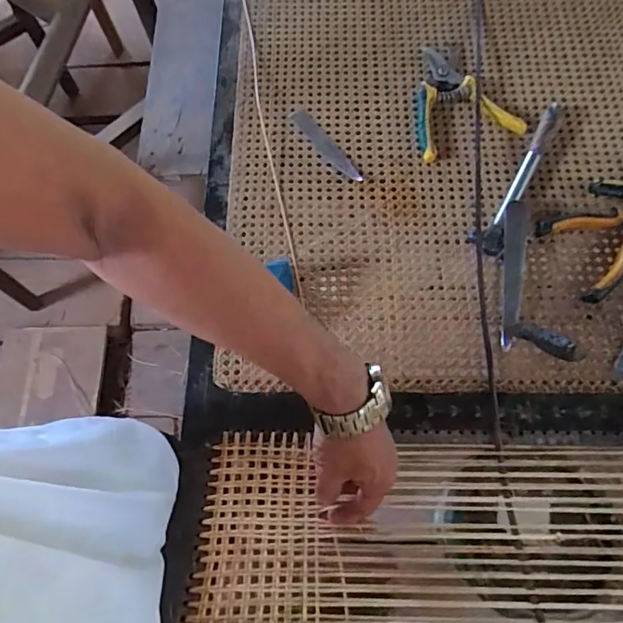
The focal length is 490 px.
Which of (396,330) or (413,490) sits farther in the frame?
(396,330)

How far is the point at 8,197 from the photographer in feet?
0.76

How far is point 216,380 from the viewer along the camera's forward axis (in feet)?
1.81

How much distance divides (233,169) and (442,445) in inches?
16.60

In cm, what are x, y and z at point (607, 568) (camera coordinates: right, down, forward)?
(26.5, 23.0, 43.9)

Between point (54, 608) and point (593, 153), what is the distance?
2.382 ft

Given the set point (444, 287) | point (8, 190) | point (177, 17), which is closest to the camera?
point (8, 190)

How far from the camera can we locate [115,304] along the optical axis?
142.4cm

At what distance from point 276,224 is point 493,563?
16.98 inches

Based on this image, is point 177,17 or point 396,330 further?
point 177,17

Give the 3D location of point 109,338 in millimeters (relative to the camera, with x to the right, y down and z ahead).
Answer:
(-574, 77, 1393)

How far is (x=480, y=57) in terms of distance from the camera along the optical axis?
692 millimetres

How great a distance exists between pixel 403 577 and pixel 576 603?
0.480 ft

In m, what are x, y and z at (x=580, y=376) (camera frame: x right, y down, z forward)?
(0.299, 0.072, 0.545)

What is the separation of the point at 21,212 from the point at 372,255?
1.363 feet

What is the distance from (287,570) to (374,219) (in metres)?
0.40

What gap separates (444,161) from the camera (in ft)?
2.08

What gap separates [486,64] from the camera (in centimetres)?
69.0

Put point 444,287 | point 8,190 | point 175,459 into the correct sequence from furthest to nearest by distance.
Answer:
point 444,287 > point 175,459 > point 8,190

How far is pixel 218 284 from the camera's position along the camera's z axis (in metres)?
0.32

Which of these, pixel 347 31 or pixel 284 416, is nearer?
pixel 284 416

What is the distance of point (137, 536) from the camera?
379mm

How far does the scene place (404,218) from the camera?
24.24 inches
